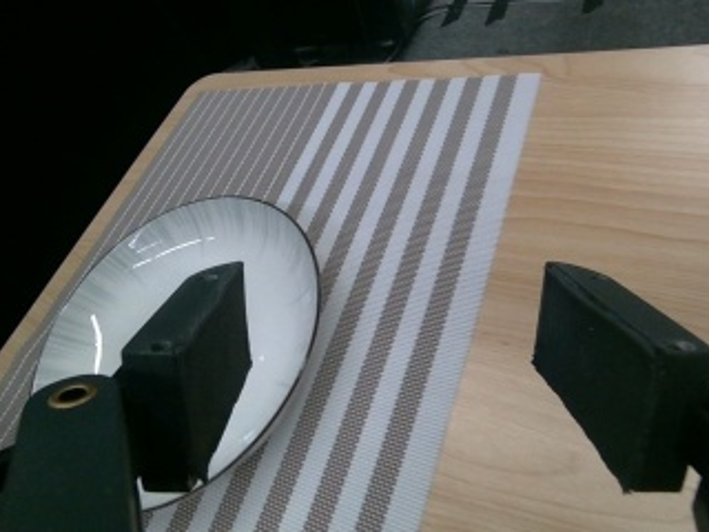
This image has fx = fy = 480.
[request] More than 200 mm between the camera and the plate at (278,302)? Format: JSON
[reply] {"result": true}
